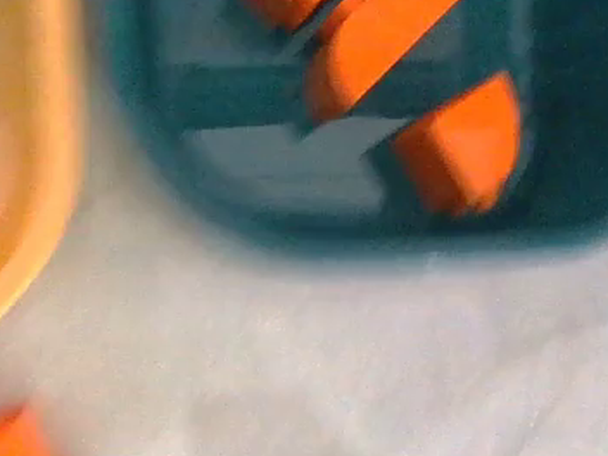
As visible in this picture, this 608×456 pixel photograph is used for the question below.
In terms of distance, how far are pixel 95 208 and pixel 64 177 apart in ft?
0.22

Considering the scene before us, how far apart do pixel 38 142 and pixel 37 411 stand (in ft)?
0.30

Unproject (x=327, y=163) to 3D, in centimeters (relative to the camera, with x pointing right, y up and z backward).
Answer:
(0.8, 2.1, -23.2)

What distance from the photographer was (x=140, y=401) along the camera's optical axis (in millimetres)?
214

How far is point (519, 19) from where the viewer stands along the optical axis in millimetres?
255

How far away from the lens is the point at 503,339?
0.816 feet

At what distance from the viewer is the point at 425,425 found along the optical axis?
0.24m

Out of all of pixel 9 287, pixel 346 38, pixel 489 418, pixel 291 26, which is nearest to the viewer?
pixel 9 287

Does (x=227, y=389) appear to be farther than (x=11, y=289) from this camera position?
Yes

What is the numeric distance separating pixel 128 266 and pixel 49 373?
0.128ft

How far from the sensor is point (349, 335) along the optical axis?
9.17 inches

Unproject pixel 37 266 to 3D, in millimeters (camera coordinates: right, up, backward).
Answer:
(-55, -8, -148)

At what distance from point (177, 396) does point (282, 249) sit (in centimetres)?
8.2

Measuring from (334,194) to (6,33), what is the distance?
0.11 meters

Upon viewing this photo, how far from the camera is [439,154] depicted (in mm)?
214

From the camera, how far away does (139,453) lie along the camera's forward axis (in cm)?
21.3

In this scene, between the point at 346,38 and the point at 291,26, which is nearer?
the point at 346,38

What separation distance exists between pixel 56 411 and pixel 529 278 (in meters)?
0.17

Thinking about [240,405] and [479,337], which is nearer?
[240,405]

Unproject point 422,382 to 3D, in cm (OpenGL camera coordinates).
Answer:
(4.3, -5.6, -23.9)

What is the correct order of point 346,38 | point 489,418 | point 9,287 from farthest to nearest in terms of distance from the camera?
point 489,418
point 346,38
point 9,287

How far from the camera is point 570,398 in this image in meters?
0.26

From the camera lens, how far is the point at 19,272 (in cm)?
14.7
